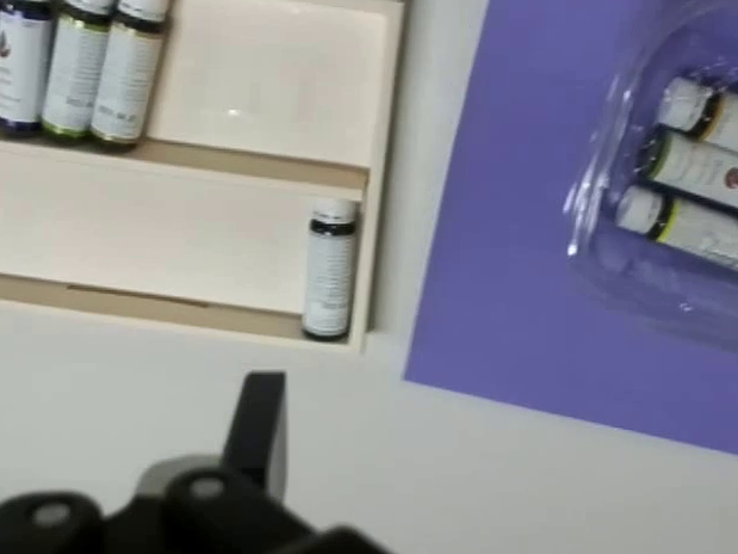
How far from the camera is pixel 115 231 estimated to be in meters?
0.474

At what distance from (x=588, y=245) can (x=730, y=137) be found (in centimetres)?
8.6

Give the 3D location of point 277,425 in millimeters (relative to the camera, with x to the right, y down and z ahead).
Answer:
(-14, 23, 137)

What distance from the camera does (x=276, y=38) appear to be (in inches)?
16.89

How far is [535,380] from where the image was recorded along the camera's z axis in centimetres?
49.3

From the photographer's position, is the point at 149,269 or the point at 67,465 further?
the point at 67,465

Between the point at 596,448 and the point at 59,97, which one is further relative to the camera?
the point at 596,448

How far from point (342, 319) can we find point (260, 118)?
112mm

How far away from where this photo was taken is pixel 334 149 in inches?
17.67

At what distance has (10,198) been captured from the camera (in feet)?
1.547

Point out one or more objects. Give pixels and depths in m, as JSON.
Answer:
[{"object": "box", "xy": [107, 235], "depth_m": 0.476}, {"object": "table", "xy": [118, 412], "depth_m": 0.524}, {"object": "purple mat", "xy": [487, 198], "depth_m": 0.453}]

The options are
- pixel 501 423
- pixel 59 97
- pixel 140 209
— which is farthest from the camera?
pixel 501 423

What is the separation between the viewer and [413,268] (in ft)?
1.551

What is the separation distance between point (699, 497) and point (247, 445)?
0.457 m

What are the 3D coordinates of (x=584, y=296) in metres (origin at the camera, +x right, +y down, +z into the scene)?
(0.116, 0.011, 0.470)

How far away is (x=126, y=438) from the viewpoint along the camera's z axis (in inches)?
20.92

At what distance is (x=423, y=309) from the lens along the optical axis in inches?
18.94

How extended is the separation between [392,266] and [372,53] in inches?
4.45
